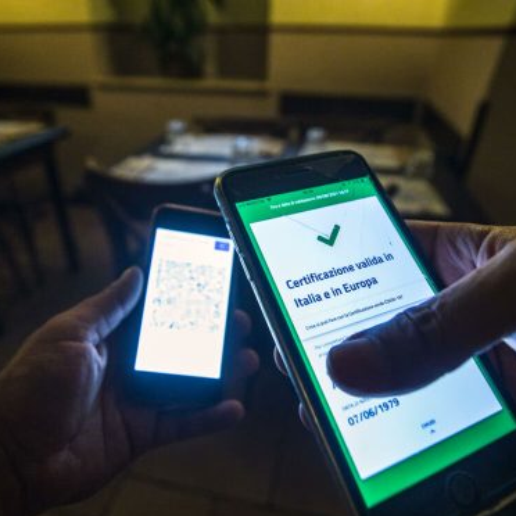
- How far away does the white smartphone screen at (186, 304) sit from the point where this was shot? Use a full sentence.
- In camera coordinates, the white smartphone screen at (186, 304) has a depth of 30.2 cm.
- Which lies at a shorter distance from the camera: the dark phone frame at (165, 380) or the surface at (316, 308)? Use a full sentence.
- Between the dark phone frame at (165, 380) and the surface at (316, 308), the one closer to the camera is the surface at (316, 308).
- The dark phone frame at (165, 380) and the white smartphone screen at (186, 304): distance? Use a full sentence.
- The real-world distance between the dark phone frame at (165, 380) and the white smartphone screen at (186, 304) is approximately 4.9 cm.
